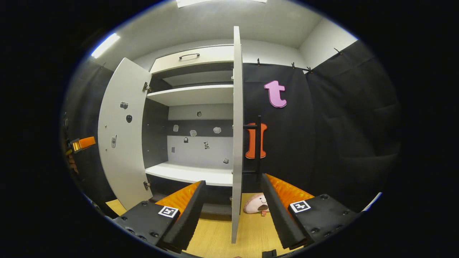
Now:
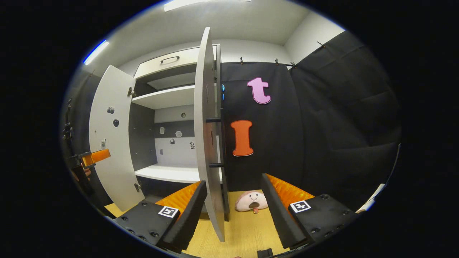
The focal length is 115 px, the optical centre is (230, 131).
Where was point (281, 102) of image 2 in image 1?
[296, 107]
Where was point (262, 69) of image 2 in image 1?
[279, 72]
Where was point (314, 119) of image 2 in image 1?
[327, 125]
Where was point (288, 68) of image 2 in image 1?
[304, 72]
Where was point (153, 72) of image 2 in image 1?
[171, 68]
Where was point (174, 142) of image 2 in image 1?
[187, 141]
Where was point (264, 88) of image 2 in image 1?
[280, 91]
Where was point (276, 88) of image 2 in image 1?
[292, 92]
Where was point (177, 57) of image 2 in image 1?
[197, 54]
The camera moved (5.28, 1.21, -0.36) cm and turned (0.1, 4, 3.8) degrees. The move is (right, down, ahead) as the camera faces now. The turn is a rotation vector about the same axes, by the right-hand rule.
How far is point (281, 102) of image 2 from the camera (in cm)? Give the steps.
Match in image 1: (296, 107)
Lens distortion: too large to triangulate
Depth by eye ≈ 91.1 cm
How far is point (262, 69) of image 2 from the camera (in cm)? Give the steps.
Match in image 1: (279, 72)
Lens distortion: too large to triangulate
Depth by eye ≈ 94.6 cm
